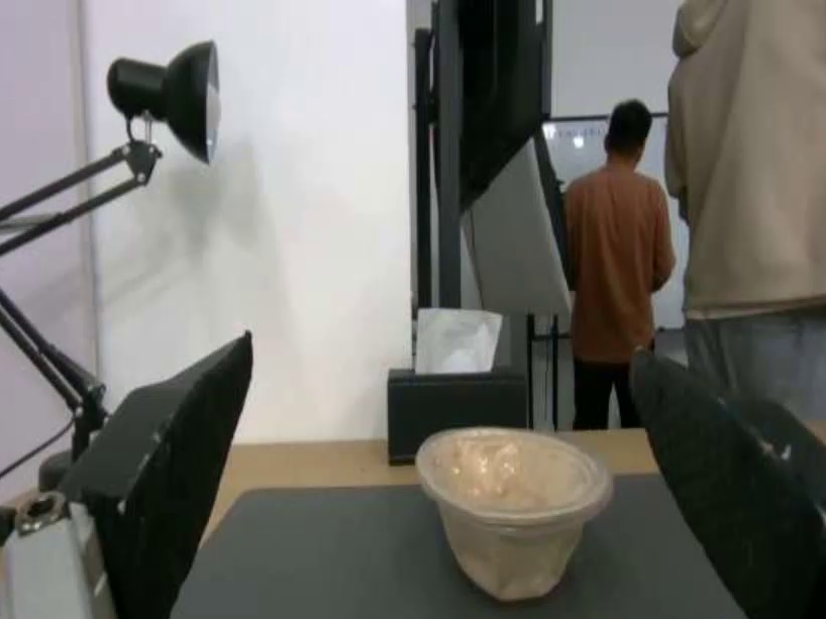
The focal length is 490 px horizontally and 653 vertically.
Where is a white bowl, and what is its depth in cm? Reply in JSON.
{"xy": [515, 493], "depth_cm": 45.5}
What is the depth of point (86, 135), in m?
0.793
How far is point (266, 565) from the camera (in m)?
0.425
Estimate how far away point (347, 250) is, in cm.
82.7
